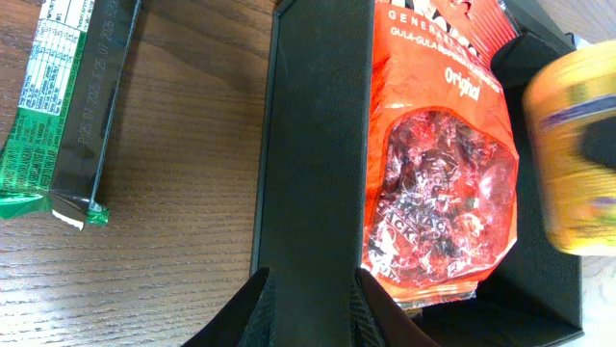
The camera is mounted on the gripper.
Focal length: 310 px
(1) Given the gripper's current pointing direction, how far ahead of the fingertips is the red bag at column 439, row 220 (centimeters)? Format: JSON
Solution: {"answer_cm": 4.5}
(2) Given the gripper's current pointing direction, how far ahead of the fingertips is the green snack bar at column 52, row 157 (centimeters)? Format: JSON
Solution: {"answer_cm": 3.1}
(3) I need to line up with the red bag. How far sideways (centimeters)? Format: JSON Count right as positive.
Solution: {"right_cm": 5.8}
(4) teleop check: sideways distance from claw to the green snack bar (centimeters)? Format: JSON Use signs: + is right.
Solution: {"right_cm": -9.1}
